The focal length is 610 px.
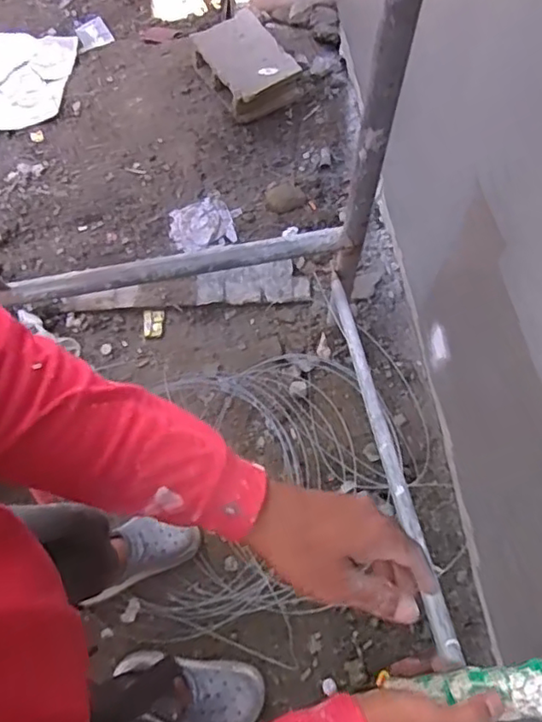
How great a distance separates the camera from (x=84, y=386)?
1.324 ft

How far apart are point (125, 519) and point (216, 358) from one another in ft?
1.31

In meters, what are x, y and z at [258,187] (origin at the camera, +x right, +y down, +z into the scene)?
(-0.036, -0.482, 1.612)

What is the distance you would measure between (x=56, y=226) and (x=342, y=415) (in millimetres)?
892

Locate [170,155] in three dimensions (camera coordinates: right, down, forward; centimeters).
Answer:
(-28.0, -57.7, 162.1)

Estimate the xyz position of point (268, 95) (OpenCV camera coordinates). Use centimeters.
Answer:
(-0.8, -74.5, 159.2)

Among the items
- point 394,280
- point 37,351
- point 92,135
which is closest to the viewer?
point 37,351

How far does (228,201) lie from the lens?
63.20 inches

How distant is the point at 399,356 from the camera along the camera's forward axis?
1.43 metres

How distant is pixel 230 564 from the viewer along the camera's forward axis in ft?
4.45

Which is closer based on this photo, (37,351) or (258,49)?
(37,351)

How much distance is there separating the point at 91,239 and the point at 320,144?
0.67 meters

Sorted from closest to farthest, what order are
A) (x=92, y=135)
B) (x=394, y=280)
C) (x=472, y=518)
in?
(x=472, y=518)
(x=394, y=280)
(x=92, y=135)

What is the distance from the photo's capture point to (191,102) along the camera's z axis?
1.69 metres

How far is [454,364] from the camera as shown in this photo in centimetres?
138.1

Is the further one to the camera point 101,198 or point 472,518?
point 101,198

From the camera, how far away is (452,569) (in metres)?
1.33

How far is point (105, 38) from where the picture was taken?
1.77 metres

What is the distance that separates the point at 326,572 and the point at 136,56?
1.50 meters

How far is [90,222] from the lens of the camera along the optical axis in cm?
159.5

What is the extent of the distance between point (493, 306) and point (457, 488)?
0.40 m

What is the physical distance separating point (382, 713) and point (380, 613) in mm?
834

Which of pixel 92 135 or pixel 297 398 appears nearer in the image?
pixel 297 398
